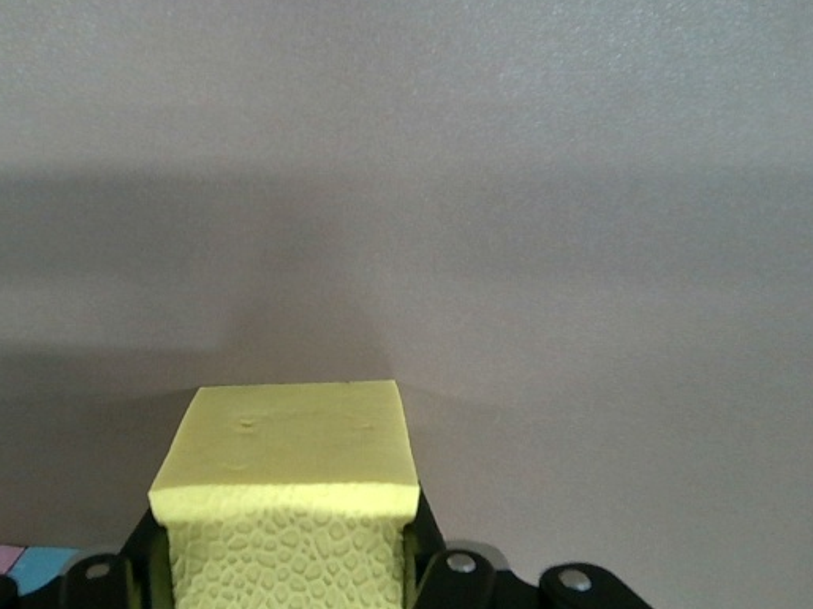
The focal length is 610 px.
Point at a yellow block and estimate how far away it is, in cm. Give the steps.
Pixel: (285, 491)
Opposite edges: (168, 528), (411, 519)
Apparent size = √((411 − 168)² + (528 − 519)²) = 243 px
Real size ≈ 5.2 cm
Depth = focal length × real size / apparent size = 610 × 5.2 / 243 = 13.1 cm
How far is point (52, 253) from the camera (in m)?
0.176
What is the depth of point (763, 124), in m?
0.161
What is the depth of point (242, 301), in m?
0.178
